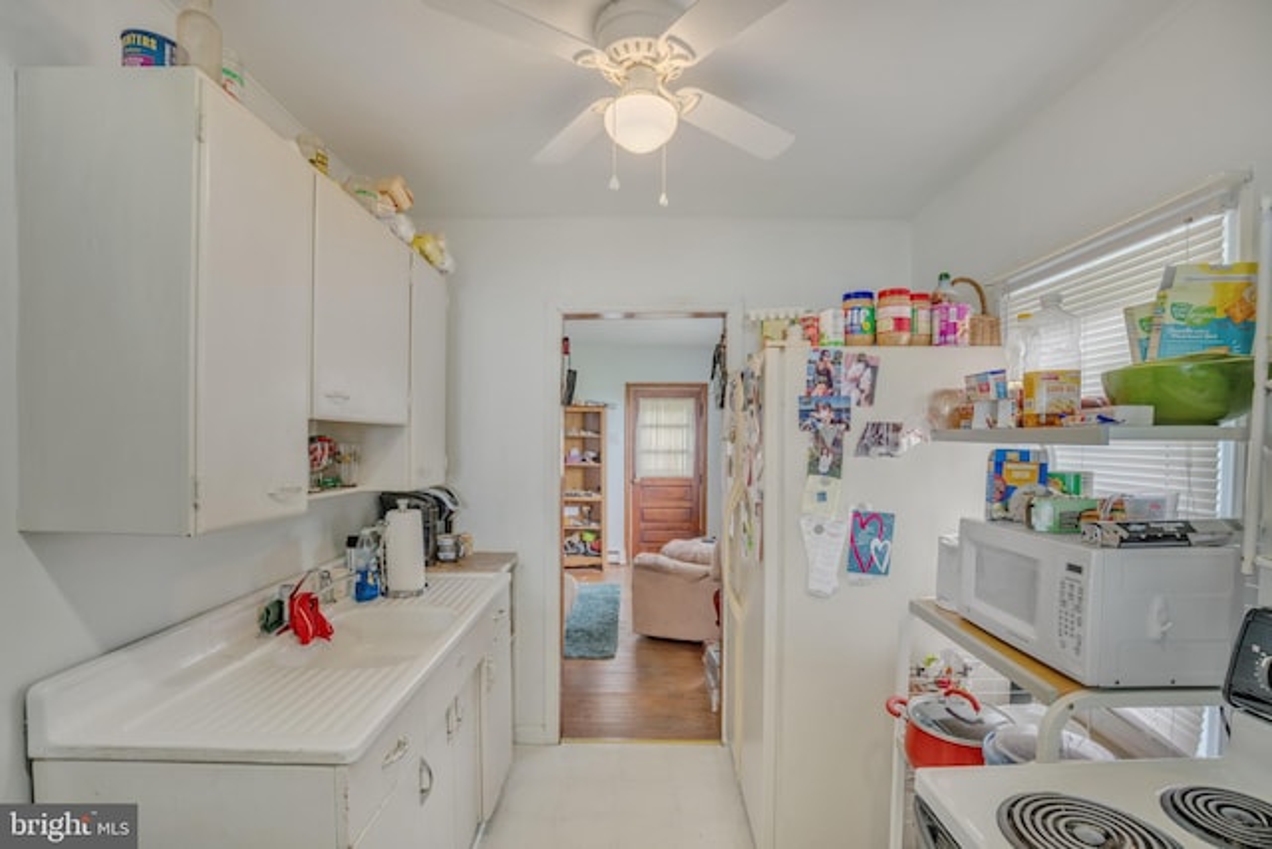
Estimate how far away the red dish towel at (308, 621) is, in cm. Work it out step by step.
Edge pixels: (306, 590), (306, 645)
Actual size ~ 15.3 cm
Size in the image = 645 - 590 = 55 px
Focal length ~ 560 px
Depth = focal length * actual size / size in the image = 560 * 15.3 / 55 = 155.8 cm
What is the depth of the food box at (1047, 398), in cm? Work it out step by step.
Edge pixels: (1020, 399), (1081, 398)
Actual size ~ 12.7 cm
Size in the image = sqrt((1081 - 1020)**2 + (399 - 398)**2) = 61 px
Depth = focal length * actual size / size in the image = 560 * 12.7 / 61 = 116.6 cm
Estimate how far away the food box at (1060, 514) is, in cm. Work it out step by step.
Edge pixels: (1030, 507), (1096, 511)
Actual size ~ 13.6 cm
Size in the image = sqrt((1096 - 1030)**2 + (511 - 507)**2) = 66 px
Depth = focal length * actual size / size in the image = 560 * 13.6 / 66 = 115.4 cm
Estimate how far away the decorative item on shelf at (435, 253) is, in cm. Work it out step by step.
Edge pixels: (414, 234), (453, 270)
Actual size ~ 20.9 cm
Size in the image = sqrt((453 - 414)**2 + (270 - 234)**2) = 53 px
Depth = focal length * actual size / size in the image = 560 * 20.9 / 53 = 220.8 cm
